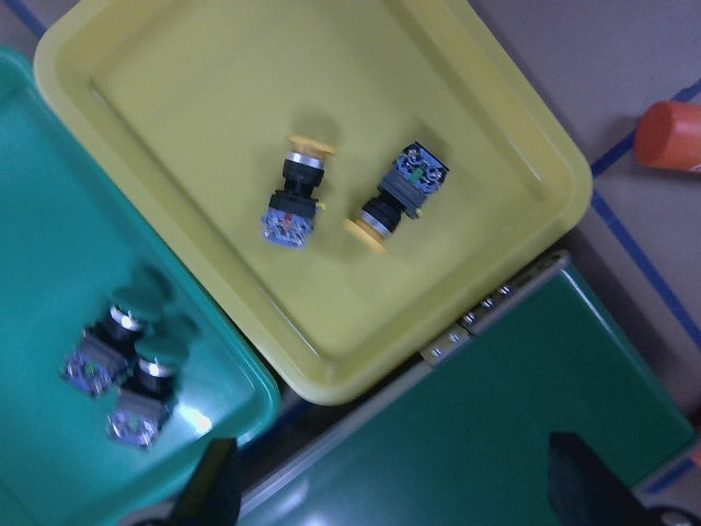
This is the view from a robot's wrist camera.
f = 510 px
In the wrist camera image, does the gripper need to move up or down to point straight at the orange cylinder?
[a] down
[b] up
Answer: b
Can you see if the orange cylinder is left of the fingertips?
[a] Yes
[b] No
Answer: b
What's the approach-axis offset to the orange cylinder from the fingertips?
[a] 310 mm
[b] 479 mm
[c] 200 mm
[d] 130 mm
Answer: c
